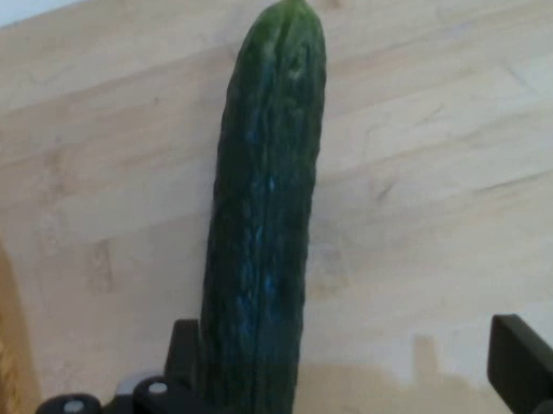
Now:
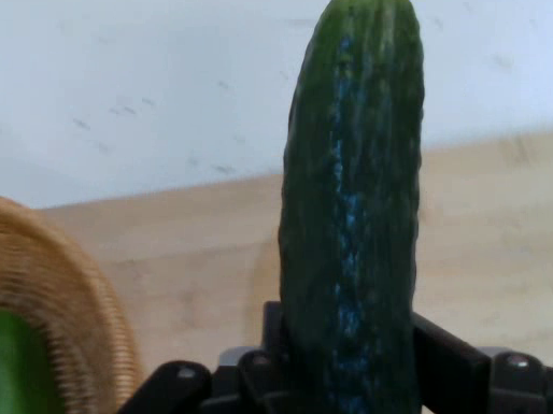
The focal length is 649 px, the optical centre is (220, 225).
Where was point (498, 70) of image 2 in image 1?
out of view
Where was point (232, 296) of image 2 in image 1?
[111, 147]
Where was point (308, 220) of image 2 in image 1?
moved
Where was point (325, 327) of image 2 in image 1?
moved
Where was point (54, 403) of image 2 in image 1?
out of view
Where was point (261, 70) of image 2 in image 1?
out of view
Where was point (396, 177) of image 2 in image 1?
moved
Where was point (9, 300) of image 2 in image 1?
out of view
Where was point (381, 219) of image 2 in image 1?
moved
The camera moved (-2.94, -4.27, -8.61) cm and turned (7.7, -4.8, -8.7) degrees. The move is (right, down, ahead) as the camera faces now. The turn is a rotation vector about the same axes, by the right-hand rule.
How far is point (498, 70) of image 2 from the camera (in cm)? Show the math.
In image 1: out of view, so can't triangulate
Estimated depth ≈ 40.8 cm
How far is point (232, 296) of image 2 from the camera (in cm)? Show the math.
In image 1: (111, 147)
Lens distortion: small
Without the rotation = (111, 147) rotated by (-7.7, 4.8, 8.7) degrees = (173, 223)
Disparity in y = 223 − 296 = -73 px
Pixels from centre = 223 − 225 = -2 px
Depth = (focal length × move down − pixels from centre × move ahead) / disparity = (649 × (-4.27) − (-2) × (-8.61)) / (-73) = (-2771.23 − 17.22) / (-73) = -2788.45 / (-73) = 38.2 cm
